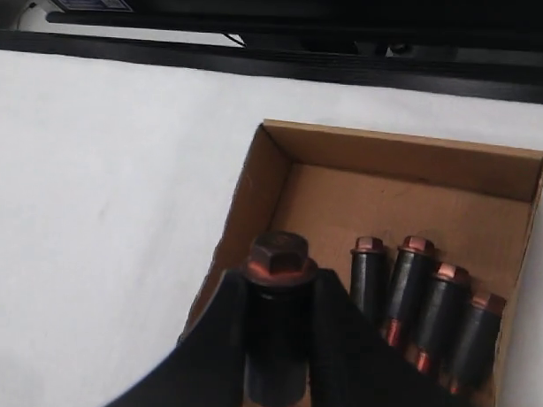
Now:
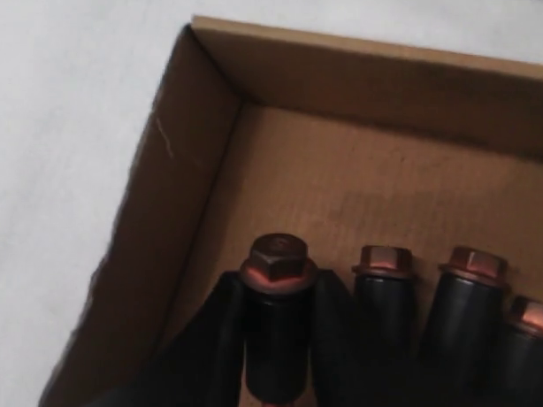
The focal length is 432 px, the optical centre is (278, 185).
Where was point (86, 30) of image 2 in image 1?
[203, 125]
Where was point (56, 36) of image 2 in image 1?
[185, 129]
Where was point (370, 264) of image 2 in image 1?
[359, 246]
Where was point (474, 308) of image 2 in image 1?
[416, 269]
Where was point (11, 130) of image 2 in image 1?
[160, 184]
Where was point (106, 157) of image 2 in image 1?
[214, 197]
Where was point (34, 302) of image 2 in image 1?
[172, 281]
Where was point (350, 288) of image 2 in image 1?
[351, 265]
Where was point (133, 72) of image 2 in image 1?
[230, 148]
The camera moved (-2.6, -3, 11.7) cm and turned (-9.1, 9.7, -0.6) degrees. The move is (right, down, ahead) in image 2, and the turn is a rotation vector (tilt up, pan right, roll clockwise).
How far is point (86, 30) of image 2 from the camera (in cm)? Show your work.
Match in image 1: (203, 125)
Lens distortion: small
Without the rotation = (203, 125) rotated by (9.1, -9.7, 0.6) degrees = (121, 47)
Parallax in x = 121 − 86 = 35 px
Pixels from centre = 121 − 278 = -157 px
Depth = (focal length × move right − pixels from centre × move ahead) ÷ parallax = (432 × (-2.6) − (-157) × 11.7) ÷ 35 = (-1123.2 − (-1836.9)) ÷ 35 = 713.7 ÷ 35 = 20.4 cm
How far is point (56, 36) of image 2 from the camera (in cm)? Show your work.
Match in image 1: (185, 129)
Lens distortion: small
Without the rotation = (185, 129) rotated by (9.1, -9.7, 0.6) degrees = (101, 50)
Parallax in x = 101 − 56 = 45 px
Pixels from centre = 101 − 278 = -177 px
Depth = (focal length × move right − pixels from centre × move ahead) ÷ parallax = (432 × (-2.6) − (-177) × 11.7) ÷ 45 = (-1123.2 − (-2070.9)) ÷ 45 = 947.7 ÷ 45 = 21.1 cm
